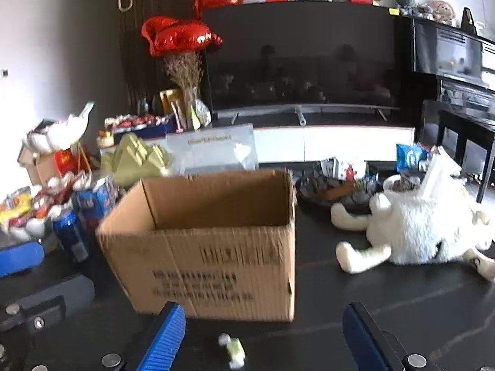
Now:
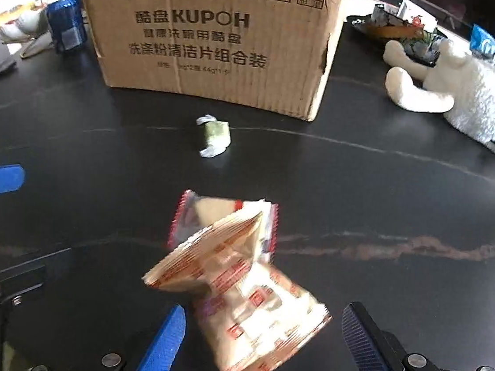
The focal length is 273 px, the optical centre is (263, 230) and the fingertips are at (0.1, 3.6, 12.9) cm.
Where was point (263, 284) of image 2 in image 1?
out of view
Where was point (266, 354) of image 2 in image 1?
out of view
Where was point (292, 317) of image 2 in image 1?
out of view
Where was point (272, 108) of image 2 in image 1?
[264, 320]
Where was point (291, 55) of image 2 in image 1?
[267, 291]
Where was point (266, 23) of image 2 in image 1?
[247, 277]
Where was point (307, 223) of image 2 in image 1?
out of view
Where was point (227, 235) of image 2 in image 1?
out of view
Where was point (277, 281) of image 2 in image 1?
out of view
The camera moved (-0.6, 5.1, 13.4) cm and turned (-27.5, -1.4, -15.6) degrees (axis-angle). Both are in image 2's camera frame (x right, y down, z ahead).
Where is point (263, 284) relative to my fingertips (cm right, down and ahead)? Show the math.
In image 1: out of view, so can't triangulate
Depth: about 12.0 cm
Right of the camera = (x - centre x) * depth / focal length = (263 - 263) * 12.0 / 273 = 0.0 cm
Down from the camera = (y - centre y) * depth / focal length = (284 - 230) * 12.0 / 273 = 2.4 cm
From the fingertips = (right, down, depth) - fingertips = (0.0, 2.4, 12.0) - (0.1, 3.6, 12.9) = (-0.1, -1.2, -0.9) cm
Between the fingers? maybe
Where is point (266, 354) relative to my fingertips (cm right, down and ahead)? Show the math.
In image 1: out of view, so can't triangulate
Depth: about 13.0 cm
Right of the camera: about 0.1 cm
Down from the camera: about 6.4 cm
From the fingertips = (right, down, depth) - fingertips = (0.1, 6.4, 13.0) - (0.1, 3.6, 12.9) = (0.0, 2.8, 0.1) cm
Between the fingers? no
